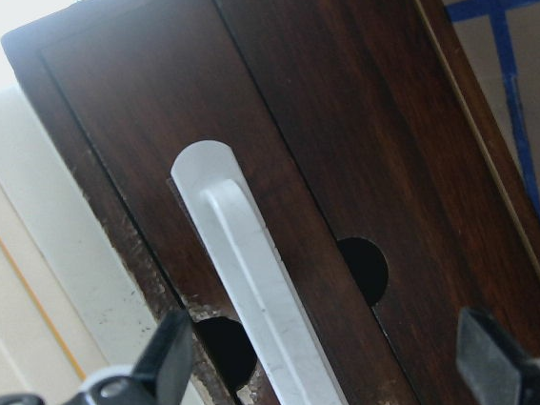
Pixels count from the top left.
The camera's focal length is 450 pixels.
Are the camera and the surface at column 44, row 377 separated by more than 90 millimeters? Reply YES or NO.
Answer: YES.
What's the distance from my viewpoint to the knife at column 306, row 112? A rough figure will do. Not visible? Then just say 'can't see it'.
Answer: can't see it
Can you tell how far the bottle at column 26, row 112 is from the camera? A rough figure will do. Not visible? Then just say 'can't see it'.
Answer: can't see it
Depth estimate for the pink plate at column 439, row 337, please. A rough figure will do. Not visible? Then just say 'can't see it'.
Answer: can't see it
